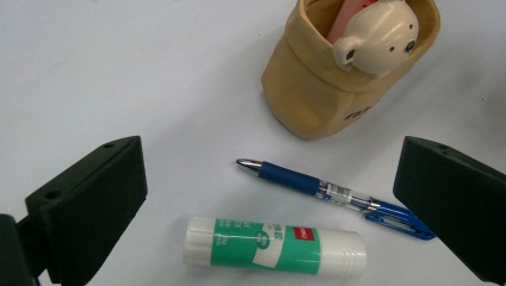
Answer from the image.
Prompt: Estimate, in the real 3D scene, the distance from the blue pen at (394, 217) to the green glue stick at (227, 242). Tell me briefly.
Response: The blue pen at (394, 217) and the green glue stick at (227, 242) are 108 millimetres apart.

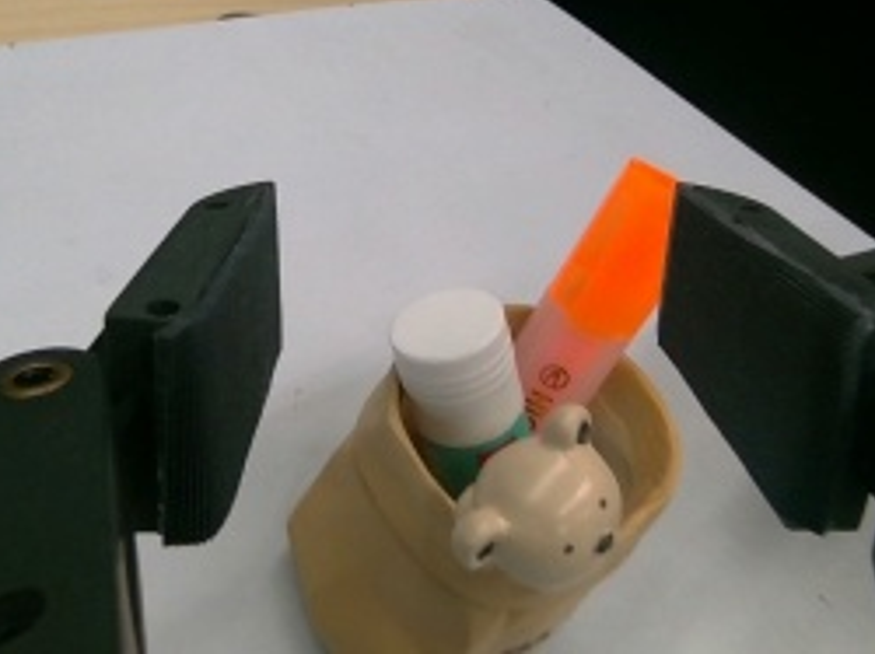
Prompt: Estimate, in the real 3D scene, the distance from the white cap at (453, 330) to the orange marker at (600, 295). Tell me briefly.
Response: The white cap at (453, 330) and the orange marker at (600, 295) are 42 millimetres apart.

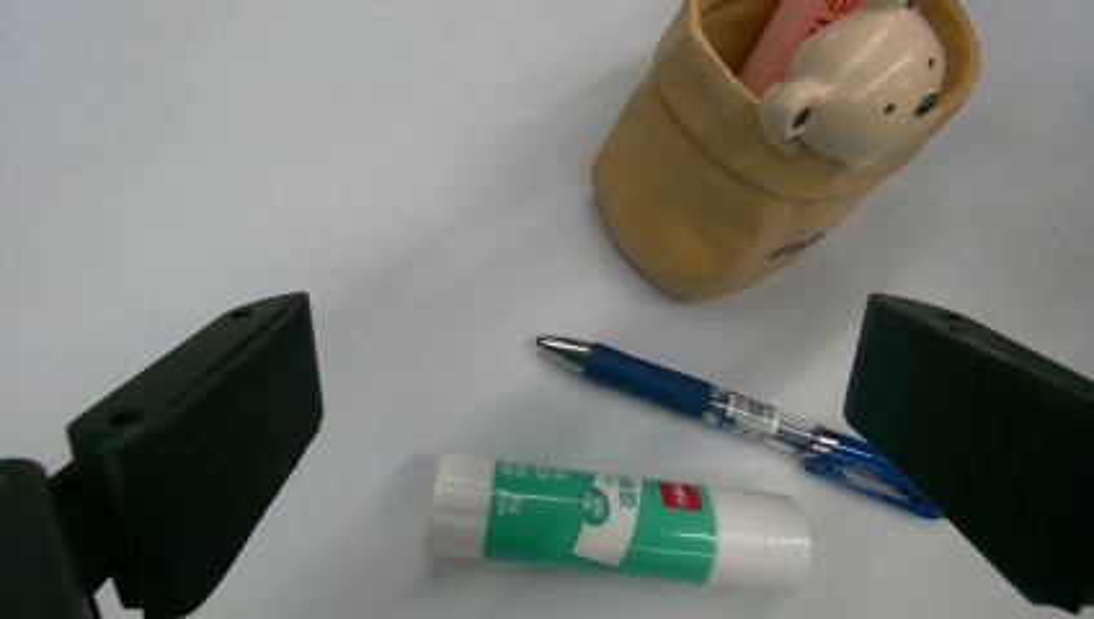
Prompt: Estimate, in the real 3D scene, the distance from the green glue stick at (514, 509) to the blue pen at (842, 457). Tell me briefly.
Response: The green glue stick at (514, 509) and the blue pen at (842, 457) are 102 millimetres apart.

